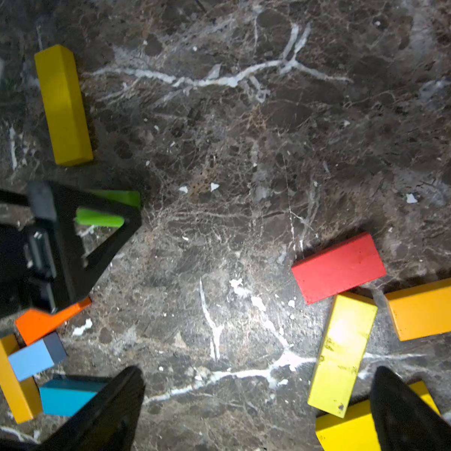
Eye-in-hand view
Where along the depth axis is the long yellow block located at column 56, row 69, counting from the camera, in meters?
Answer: 0.217 meters, roughly.
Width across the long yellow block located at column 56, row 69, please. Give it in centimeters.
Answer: roughly 3.3 centimeters
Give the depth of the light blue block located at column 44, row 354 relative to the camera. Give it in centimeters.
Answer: Roughly 26.3 centimeters.
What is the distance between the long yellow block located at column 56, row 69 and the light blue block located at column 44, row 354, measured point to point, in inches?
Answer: I get 10.2 inches.
